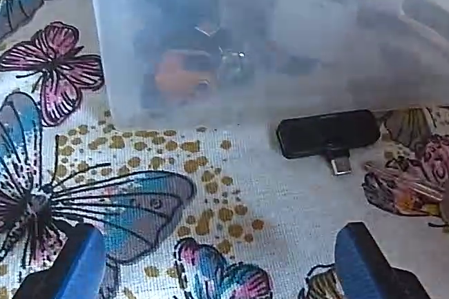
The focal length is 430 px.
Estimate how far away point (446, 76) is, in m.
0.170
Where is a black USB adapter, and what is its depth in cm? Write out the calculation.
Position in the image: (329, 136)
Edge pixels: (326, 114), (334, 174)
Size in pixels = √((334 − 326)² + (174 − 114)²) = 61 px
Actual size ≈ 2.5 cm
Depth = focal length × actual size / size in pixels = 430 × 2.5 / 61 = 17.6 cm
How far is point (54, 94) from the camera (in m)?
0.164
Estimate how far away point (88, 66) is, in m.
0.174
